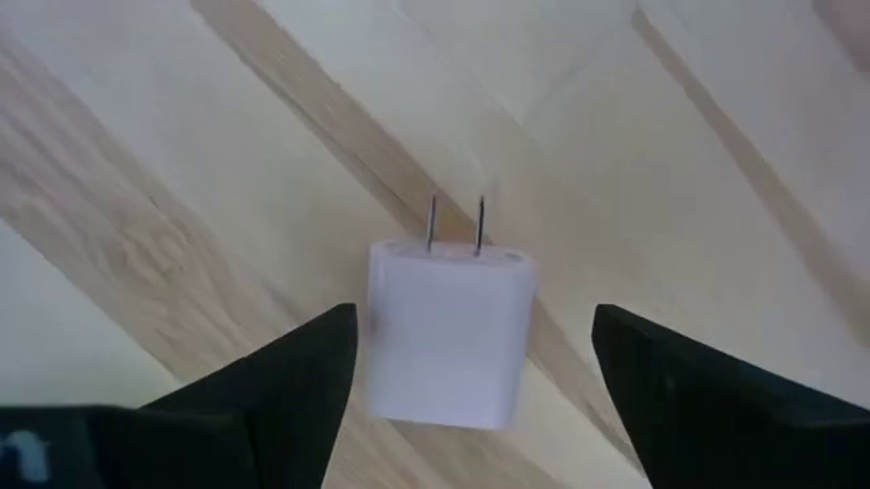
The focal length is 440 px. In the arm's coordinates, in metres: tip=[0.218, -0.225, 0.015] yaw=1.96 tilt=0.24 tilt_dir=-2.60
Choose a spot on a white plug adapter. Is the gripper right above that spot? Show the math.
White plug adapter: pixel (446, 330)
Spot straight below the gripper: (477, 317)
Gap right in the picture ≈ -0.008 m
Gap up in the picture ≈ -0.004 m
Picture right, in the arm's axes = (cos(yaw), sin(yaw)) = (cos(1.96), sin(1.96)) = (-0.379, 0.925)
Picture up, in the arm's axes = (-sin(yaw), cos(yaw)) = (-0.925, -0.379)
Move = gap right · picture right + gap up · picture up = -0.008 · (-0.379, 0.925) + (-0.004) · (-0.925, -0.379) = (0.007, -0.006) m
New position = tip + move = (0.218, -0.225) + (0.007, -0.006) = (0.225, -0.231) m
Length of the move = √(0.007² + (-0.006)²) = 0.009 m
Lined up (within 0.02 m)? 0.009 < 0.02, so yes
